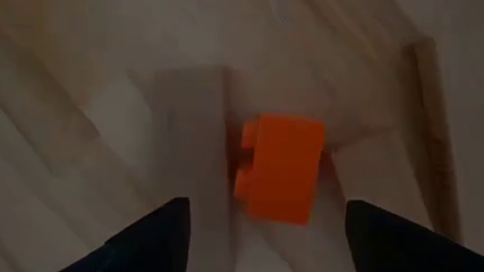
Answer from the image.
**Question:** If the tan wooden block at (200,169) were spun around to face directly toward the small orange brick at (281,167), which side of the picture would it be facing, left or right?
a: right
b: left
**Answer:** a: right

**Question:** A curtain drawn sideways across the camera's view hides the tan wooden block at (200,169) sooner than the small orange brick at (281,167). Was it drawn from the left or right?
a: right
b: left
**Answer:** b: left

